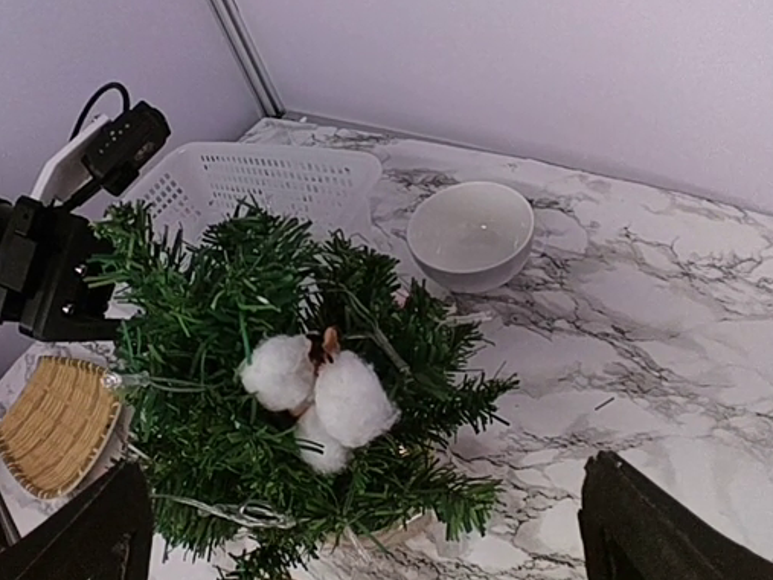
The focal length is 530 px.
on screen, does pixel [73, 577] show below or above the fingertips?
Below
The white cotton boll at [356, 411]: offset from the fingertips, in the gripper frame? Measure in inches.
0.1 inches to the left, 1.7 inches down, 2.6 inches forward
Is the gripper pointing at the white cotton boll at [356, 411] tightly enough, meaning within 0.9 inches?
No
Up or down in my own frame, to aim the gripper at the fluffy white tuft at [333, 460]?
Down
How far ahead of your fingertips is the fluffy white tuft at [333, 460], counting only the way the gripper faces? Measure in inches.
~2.5 inches
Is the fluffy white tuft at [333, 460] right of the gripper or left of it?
Left
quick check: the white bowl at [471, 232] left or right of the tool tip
Right
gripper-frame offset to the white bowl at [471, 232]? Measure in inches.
4.3 inches to the right, 5.6 inches down, 15.6 inches forward
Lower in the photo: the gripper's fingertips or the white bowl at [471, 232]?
The gripper's fingertips
